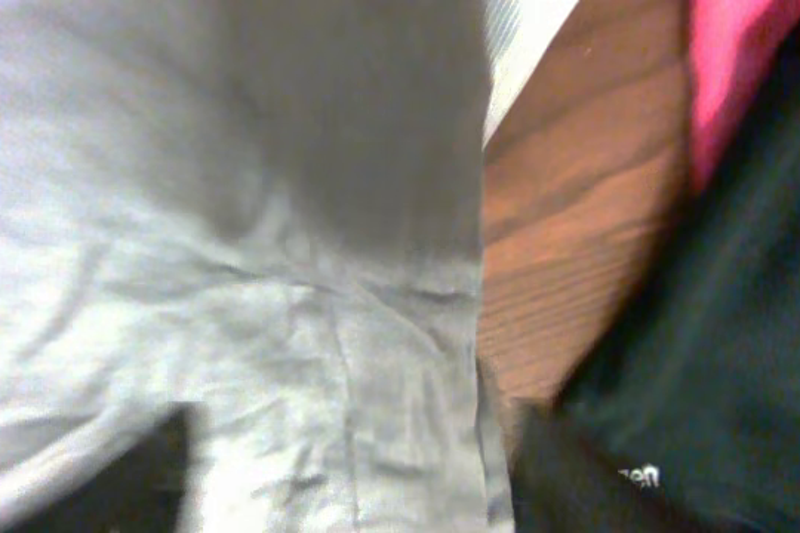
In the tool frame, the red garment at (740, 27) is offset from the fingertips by 11.0 centimetres to the right, 7.6 centimetres up and 8.1 centimetres forward.
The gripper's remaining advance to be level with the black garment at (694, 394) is 6.2 centimetres.
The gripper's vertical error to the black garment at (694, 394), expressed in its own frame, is 3.9 centimetres down.
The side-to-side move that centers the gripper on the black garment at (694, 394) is 11.9 centimetres to the right.
